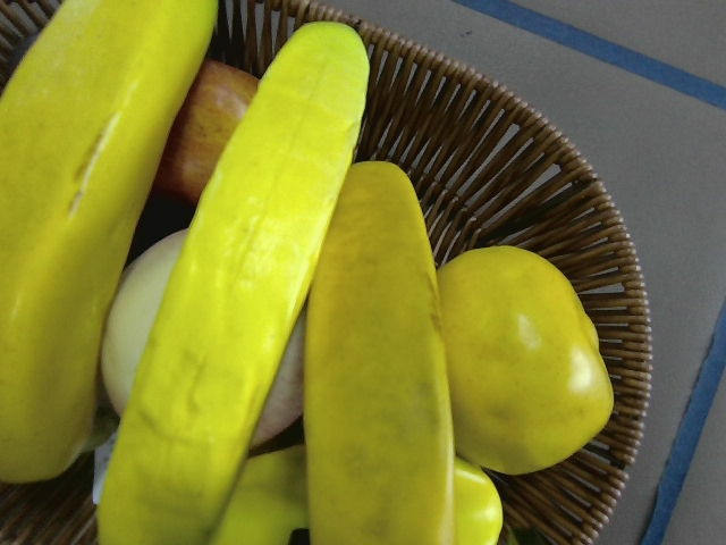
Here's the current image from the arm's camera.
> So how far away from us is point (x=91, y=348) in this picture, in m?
0.153 metres
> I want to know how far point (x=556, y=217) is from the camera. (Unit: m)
0.208 metres
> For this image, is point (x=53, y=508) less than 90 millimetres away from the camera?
no
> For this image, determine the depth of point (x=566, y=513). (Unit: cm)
19.3 centimetres
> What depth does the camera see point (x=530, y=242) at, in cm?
21.8 centimetres
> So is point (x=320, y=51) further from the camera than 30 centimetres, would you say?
no
